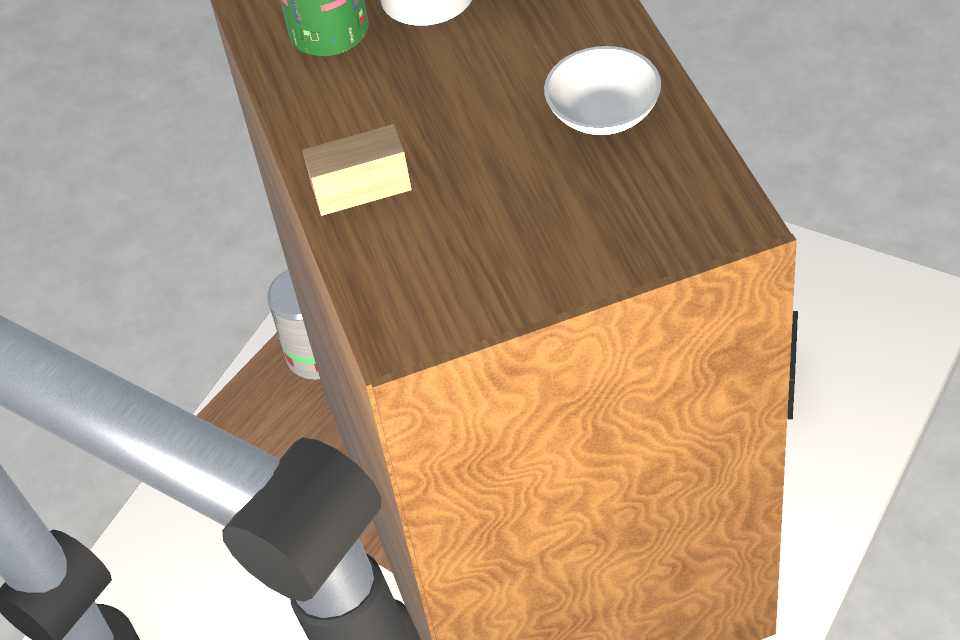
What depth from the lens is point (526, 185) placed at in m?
1.277

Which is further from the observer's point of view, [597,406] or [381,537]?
[381,537]

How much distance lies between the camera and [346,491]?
113.9 centimetres

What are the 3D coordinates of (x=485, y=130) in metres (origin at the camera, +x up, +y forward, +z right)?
(0.141, 1.316, 0.004)

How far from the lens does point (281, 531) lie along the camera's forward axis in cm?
111.4

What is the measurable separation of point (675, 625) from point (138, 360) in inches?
59.64

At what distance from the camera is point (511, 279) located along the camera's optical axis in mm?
1223

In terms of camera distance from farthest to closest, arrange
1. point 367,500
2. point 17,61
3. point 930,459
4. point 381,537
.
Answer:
point 17,61 → point 930,459 → point 381,537 → point 367,500

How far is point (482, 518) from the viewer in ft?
4.385

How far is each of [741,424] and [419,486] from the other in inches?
10.36

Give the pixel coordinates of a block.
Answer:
[357,169]

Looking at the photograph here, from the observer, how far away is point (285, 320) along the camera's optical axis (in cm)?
181.6

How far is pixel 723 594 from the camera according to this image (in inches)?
61.31

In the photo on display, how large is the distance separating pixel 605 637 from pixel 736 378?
0.332m

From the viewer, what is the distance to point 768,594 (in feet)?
5.205

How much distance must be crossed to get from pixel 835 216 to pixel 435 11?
1.655 metres

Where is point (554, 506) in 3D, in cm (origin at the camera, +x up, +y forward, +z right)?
(-14.3, 135.9, 5.7)

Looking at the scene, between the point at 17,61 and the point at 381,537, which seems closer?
the point at 381,537
